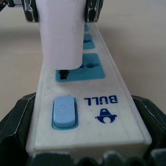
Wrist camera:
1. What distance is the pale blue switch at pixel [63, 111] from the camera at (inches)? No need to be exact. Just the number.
3
